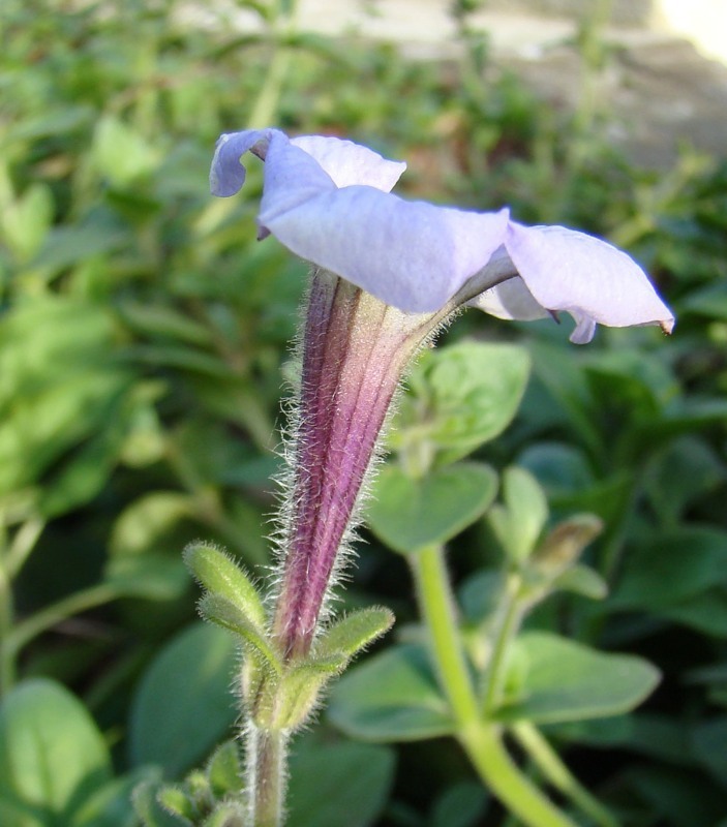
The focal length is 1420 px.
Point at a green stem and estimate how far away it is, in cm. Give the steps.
Pixel: (445, 633)
Endpoints: (424, 548), (467, 726)
Size in pixels = √((467 - 424)² + (726 - 548)²) = 183 px
Real size ≈ 1.8 cm
Distance from the camera = focal length · real size / size in pixels = 1420 · 1.8 / 183 = 14.0 cm
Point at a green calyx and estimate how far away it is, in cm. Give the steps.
Pixel: (264, 657)
Endpoints: (185, 560), (326, 682)
Size in pixels = √((326 - 185)² + (682 - 560)²) = 186 px
Real size ≈ 1.3 cm
Distance from the camera = focal length · real size / size in pixels = 1420 · 1.3 / 186 = 9.9 cm
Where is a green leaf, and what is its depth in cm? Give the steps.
Pixel: (574, 681)
Endpoints: (512, 681), (657, 681)
Size in pixels = 657 - 512 = 145 px
Real size ≈ 1.5 cm
Distance from the camera = focal length · real size / size in pixels = 1420 · 1.5 / 145 = 14.7 cm
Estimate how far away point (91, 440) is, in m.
0.195
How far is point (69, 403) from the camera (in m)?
0.191
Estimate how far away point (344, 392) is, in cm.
10.3
